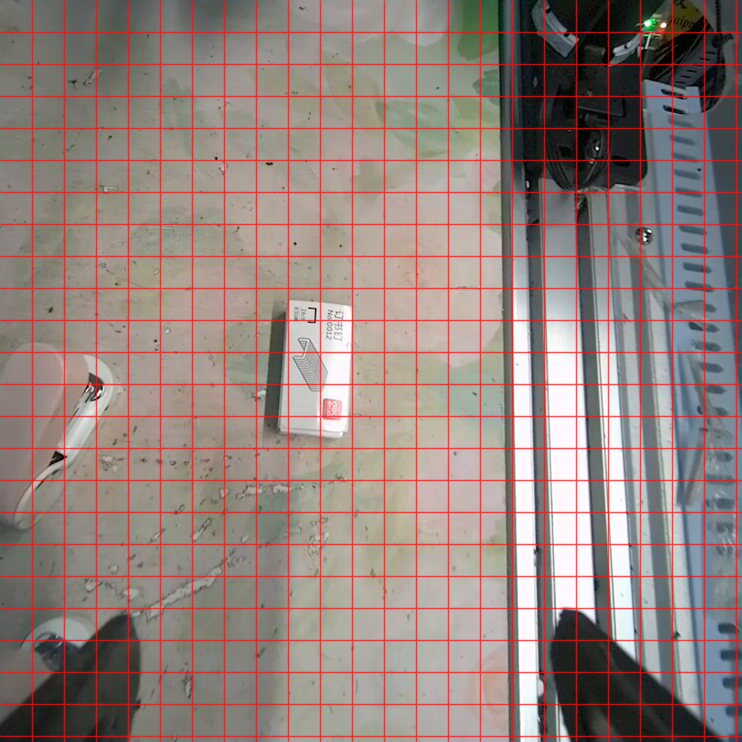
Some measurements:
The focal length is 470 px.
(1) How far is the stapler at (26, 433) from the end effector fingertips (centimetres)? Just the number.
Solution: 13.3
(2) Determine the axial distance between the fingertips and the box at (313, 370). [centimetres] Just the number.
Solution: 12.2
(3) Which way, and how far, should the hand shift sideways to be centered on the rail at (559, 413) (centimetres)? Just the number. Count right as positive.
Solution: +11.3
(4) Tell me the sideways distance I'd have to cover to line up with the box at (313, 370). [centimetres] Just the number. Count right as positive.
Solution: -1.0
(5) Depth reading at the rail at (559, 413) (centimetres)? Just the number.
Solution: 23.9
